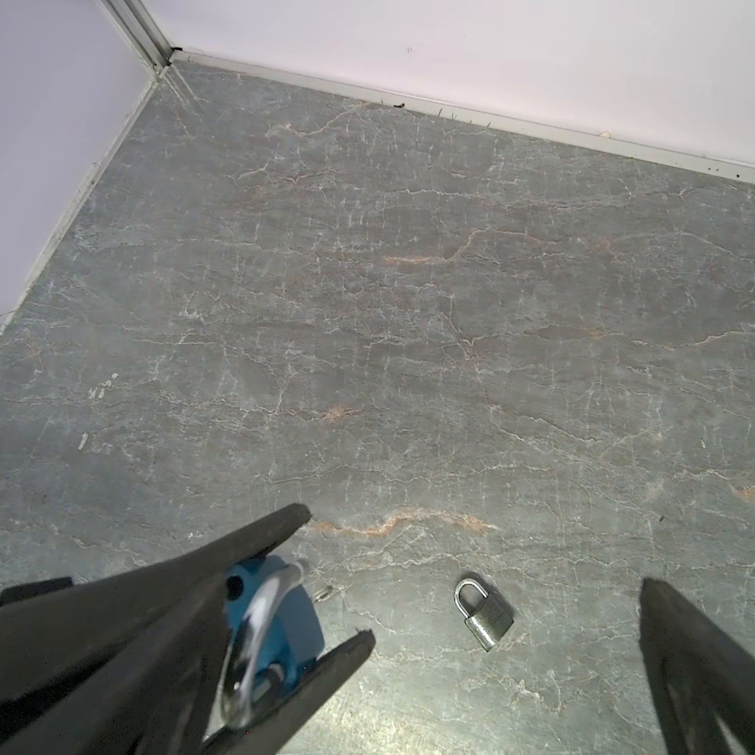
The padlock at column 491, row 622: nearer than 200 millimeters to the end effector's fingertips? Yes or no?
No.
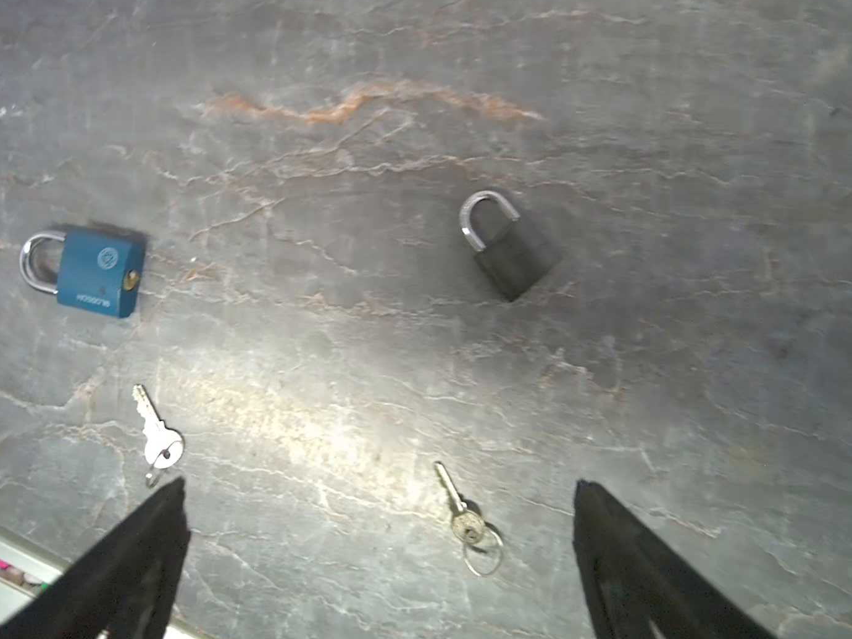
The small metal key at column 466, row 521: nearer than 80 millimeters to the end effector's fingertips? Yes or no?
No.
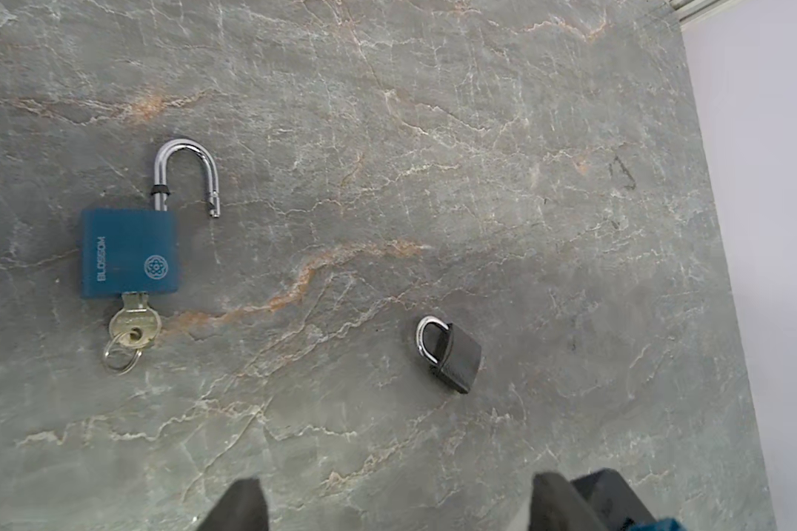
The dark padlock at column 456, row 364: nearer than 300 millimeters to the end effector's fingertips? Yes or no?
Yes.
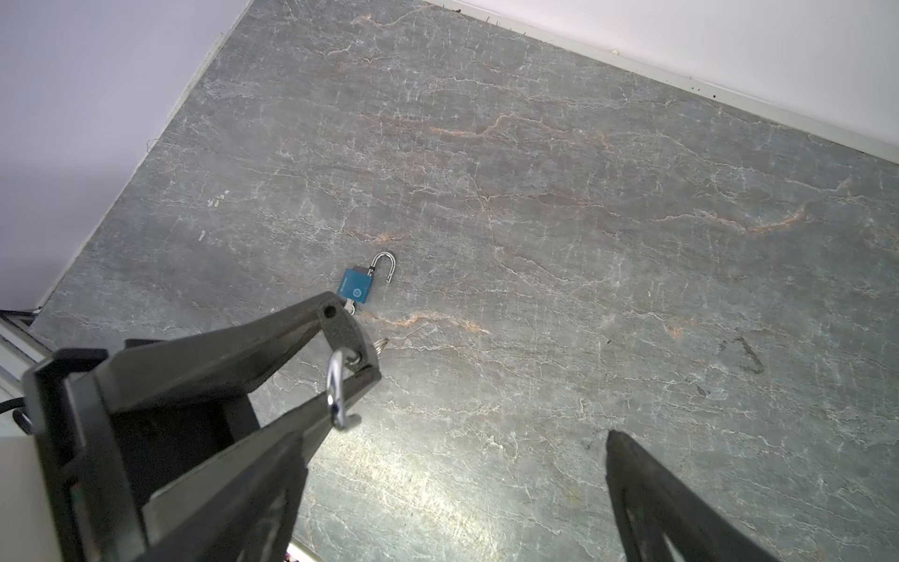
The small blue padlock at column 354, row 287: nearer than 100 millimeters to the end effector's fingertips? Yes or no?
No.
